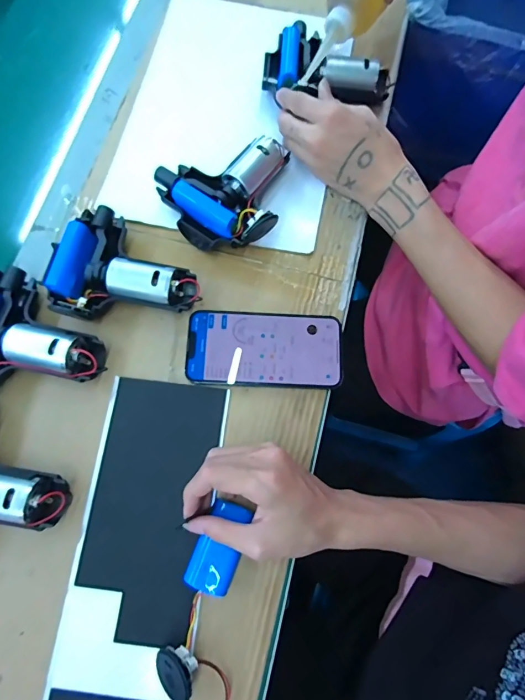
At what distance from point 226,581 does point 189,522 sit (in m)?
0.064

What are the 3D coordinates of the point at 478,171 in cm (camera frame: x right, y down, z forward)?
(26.4, -21.8, 48.7)

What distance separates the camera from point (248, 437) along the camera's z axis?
353 millimetres

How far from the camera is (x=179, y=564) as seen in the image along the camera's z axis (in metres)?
0.343

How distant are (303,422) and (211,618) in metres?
0.174

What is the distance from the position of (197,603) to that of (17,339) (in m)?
0.267

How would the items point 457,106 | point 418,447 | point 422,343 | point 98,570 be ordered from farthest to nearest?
point 418,447 → point 457,106 → point 422,343 → point 98,570

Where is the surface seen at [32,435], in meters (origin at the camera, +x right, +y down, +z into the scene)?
(-0.205, 0.077, 0.355)

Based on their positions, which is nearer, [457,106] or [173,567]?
[173,567]

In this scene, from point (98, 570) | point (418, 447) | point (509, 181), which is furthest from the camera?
point (418, 447)

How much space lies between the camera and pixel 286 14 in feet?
1.652

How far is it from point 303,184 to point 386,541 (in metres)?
0.353

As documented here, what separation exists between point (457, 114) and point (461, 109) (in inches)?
0.45

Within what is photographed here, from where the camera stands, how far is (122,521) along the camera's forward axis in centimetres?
33.7

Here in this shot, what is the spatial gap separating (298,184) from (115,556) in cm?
39.7

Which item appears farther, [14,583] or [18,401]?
[18,401]

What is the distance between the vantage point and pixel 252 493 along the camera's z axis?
0.912 ft

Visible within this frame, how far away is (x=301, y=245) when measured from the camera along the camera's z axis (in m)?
0.409

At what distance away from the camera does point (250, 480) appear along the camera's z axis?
0.277 m

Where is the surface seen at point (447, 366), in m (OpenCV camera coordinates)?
(0.223, 0.020, 0.478)

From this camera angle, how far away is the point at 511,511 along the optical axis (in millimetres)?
336

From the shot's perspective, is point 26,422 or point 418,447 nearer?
point 26,422

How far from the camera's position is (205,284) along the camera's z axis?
397mm
